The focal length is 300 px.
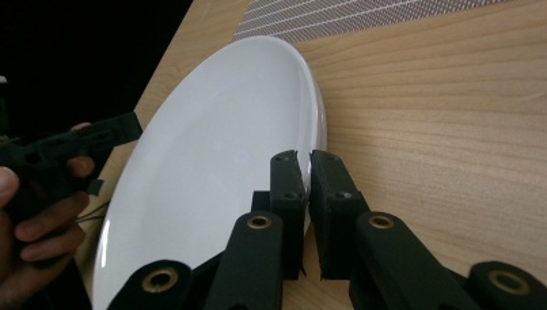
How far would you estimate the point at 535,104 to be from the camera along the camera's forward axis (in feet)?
0.331

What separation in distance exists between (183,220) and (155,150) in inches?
3.12

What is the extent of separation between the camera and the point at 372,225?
68 mm

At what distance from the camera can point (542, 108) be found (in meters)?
0.099

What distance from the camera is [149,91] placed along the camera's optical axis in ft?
1.339

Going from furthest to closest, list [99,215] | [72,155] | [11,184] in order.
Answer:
[99,215], [72,155], [11,184]

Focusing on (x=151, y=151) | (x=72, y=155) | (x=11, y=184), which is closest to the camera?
(x=11, y=184)

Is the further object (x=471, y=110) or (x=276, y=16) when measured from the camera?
(x=276, y=16)

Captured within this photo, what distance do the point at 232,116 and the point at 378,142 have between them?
0.378ft

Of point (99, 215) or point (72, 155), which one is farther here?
point (99, 215)

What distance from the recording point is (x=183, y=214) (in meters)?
0.216

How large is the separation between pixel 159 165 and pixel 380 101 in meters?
0.189

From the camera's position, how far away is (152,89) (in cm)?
40.4

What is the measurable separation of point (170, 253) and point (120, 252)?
43mm

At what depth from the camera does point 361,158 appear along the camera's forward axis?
14.1 cm

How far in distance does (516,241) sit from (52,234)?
312mm

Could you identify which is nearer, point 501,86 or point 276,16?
point 501,86

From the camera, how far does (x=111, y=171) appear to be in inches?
15.01

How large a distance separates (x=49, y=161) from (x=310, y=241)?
204mm

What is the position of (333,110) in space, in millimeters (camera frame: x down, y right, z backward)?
(-25, 34, -166)

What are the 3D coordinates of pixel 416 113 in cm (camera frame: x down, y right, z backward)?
(-1.9, 6.4, -13.1)

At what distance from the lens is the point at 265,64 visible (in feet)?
0.645

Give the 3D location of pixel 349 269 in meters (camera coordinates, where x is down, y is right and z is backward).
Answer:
(0.030, 0.020, -0.077)
